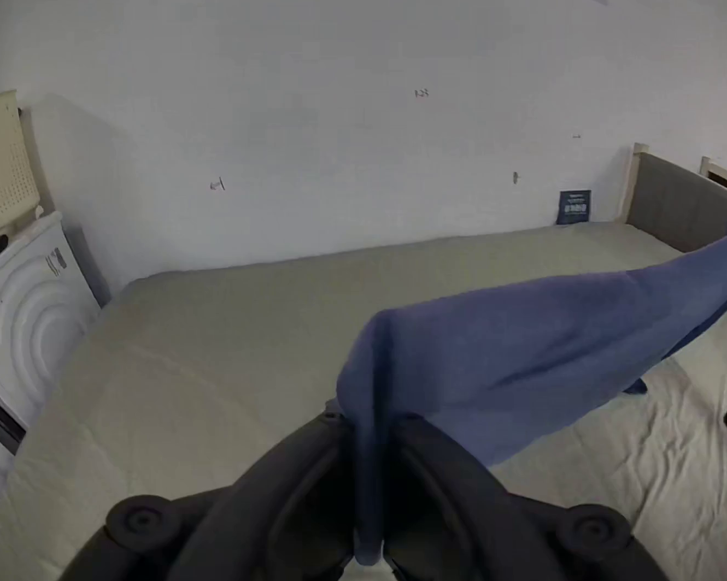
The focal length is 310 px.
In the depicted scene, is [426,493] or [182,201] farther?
[182,201]

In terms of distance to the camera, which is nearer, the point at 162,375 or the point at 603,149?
the point at 162,375

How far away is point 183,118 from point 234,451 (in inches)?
34.04

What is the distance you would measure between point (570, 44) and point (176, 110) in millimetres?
1289

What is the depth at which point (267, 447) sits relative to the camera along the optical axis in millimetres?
433

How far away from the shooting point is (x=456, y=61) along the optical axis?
70.5 centimetres

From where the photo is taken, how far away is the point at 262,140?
78.7 centimetres

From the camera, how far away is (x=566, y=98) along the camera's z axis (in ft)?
2.536

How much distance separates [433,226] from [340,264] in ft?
1.137

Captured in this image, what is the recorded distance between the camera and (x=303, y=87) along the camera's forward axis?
2.349 ft

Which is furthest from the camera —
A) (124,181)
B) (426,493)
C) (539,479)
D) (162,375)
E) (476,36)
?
(124,181)

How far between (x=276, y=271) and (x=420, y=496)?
873mm

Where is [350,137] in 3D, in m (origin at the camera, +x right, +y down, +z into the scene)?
(-0.041, -0.437, 0.813)

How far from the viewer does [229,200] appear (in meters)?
0.874

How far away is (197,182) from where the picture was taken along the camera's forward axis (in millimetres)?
827

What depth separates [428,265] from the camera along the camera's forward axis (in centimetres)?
85.3

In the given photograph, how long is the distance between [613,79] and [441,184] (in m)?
0.850

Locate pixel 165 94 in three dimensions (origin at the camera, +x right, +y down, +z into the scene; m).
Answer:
(-0.582, -0.556, 0.659)

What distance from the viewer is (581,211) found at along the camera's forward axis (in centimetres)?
102.8

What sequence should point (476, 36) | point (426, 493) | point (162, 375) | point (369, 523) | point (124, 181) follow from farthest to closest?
point (124, 181)
point (476, 36)
point (162, 375)
point (369, 523)
point (426, 493)

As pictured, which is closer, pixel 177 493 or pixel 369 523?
pixel 369 523

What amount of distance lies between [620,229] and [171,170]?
1615 millimetres

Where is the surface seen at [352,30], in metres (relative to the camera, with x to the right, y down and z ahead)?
(-0.036, -0.693, 0.635)
